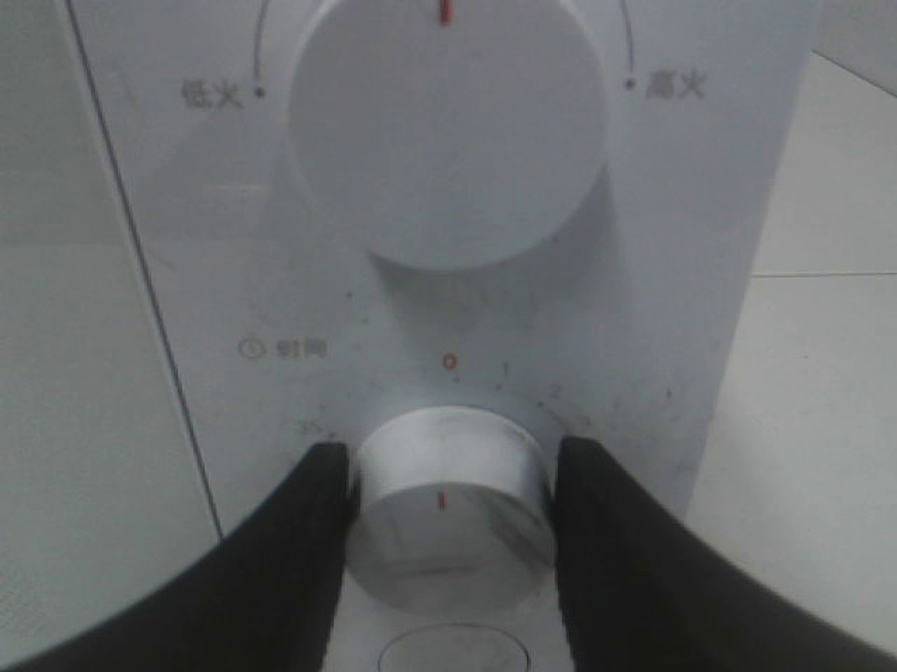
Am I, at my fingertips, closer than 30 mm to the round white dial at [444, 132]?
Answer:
No
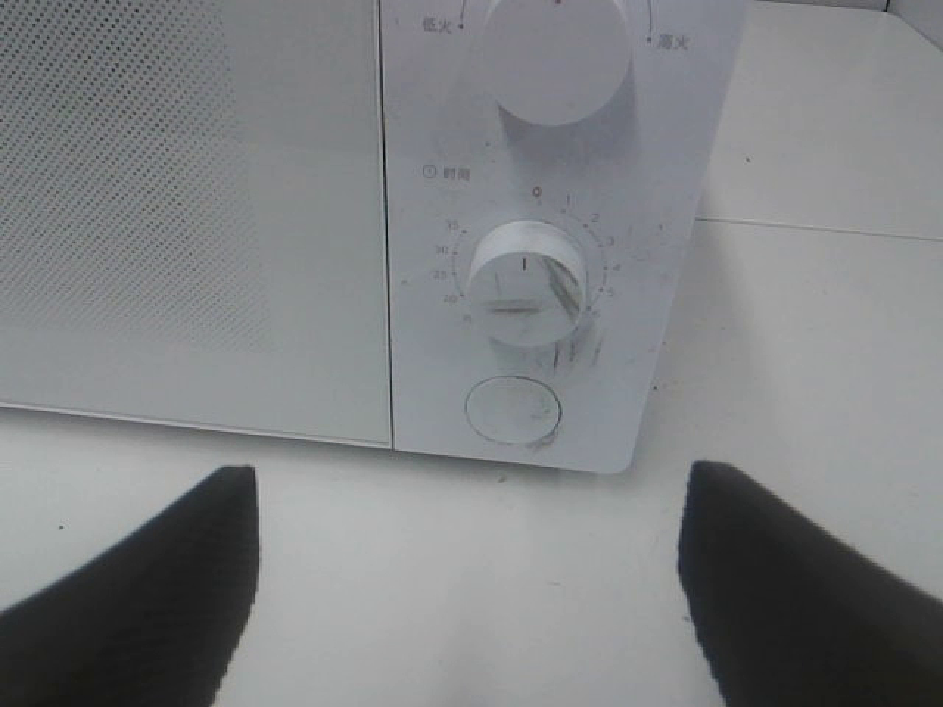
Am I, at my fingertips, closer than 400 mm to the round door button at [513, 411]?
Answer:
Yes
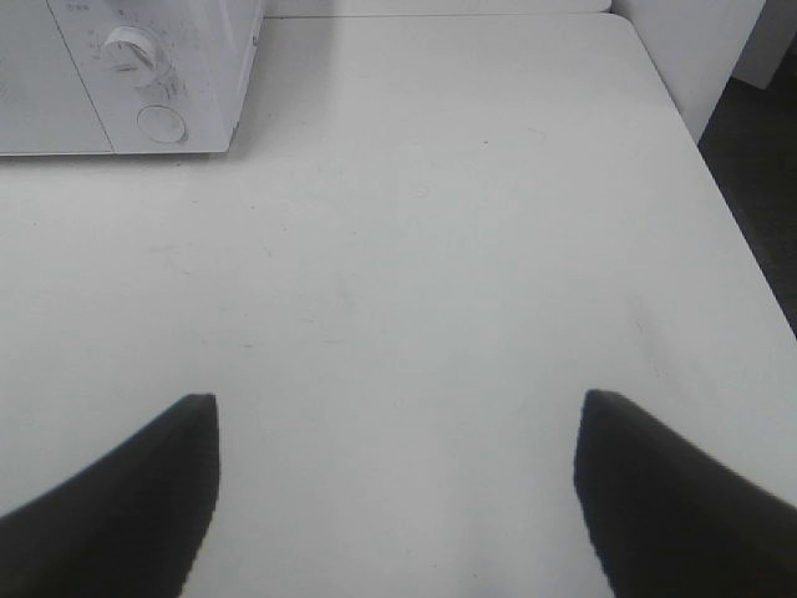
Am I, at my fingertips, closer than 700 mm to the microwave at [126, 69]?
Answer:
Yes
